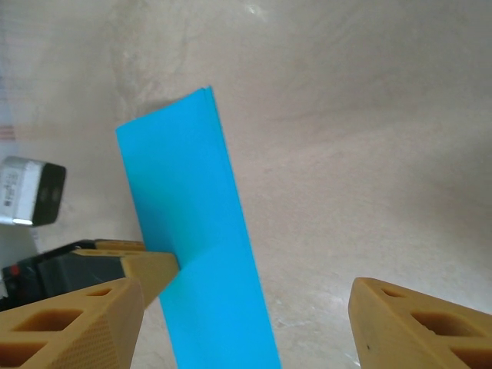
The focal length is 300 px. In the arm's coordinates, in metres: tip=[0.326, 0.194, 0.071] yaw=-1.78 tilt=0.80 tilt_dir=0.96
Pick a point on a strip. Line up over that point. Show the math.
Strip: at (192, 231)
Going straight down, the gripper lands at: (338, 240)
Error right in the image ≈ -0.104 m
Error up in the image ≈ -0.019 m, ignoring height (the point only appears above the landing spot because of the viewpoint)
Image right, in the arm's axes = (cos(yaw), sin(yaw)) = (cos(-1.78), sin(-1.78)) = (-0.208, -0.978)
Image up, in the arm's axes = (-sin(yaw), cos(yaw)) = (0.978, -0.208)
Move = error right * image right + error up * image up = -0.104 * (-0.208, -0.978) + (-0.019) * (0.978, -0.208) = (0.003, 0.106) m
Goal = tip + move = (0.326, 0.194) + (0.003, 0.106) = (0.329, 0.300) m
Length of the move = sqrt(0.003^2 + 0.106^2) = 0.106 m
Lined up to begin with (within 0.02 m)? 0.106 >= 0.02, so no
